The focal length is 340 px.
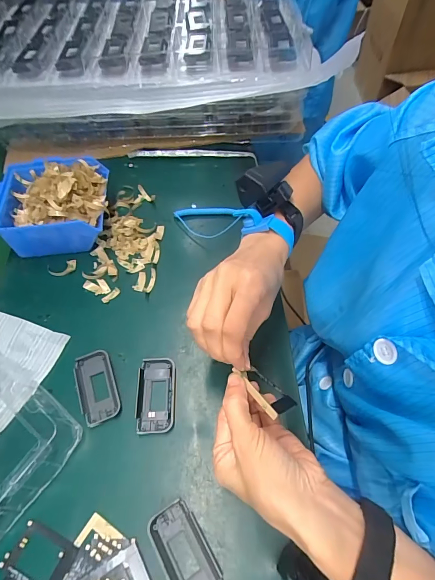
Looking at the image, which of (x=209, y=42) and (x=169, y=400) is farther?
(x=209, y=42)

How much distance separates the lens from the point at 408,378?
24.2cm

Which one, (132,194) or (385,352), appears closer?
(385,352)

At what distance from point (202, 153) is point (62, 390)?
0.405 meters

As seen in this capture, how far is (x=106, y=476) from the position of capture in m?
0.321

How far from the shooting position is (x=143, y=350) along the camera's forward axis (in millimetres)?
389

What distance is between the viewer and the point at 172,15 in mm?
561

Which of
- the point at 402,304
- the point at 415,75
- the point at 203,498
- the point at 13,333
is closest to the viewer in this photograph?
the point at 402,304

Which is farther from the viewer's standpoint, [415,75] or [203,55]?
[415,75]

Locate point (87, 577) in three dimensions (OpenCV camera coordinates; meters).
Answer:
(-0.105, 0.233, 0.277)

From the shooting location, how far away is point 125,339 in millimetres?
397

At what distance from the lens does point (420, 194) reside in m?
0.265

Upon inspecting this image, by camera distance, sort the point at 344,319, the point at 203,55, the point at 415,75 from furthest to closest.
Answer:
the point at 415,75 > the point at 203,55 > the point at 344,319

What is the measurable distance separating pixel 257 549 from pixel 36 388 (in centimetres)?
26.3

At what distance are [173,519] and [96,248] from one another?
0.333 meters

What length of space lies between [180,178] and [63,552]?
0.477 m

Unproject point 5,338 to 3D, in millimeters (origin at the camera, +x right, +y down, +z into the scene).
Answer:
(-245, 56, 395)

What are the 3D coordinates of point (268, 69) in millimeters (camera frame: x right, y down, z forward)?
(71, -307, 475)

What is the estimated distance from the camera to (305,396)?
47.5cm

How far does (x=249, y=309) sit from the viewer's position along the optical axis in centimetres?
26.6

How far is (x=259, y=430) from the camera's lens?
0.252 meters

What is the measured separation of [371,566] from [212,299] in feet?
0.671

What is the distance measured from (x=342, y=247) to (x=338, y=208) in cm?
5.8
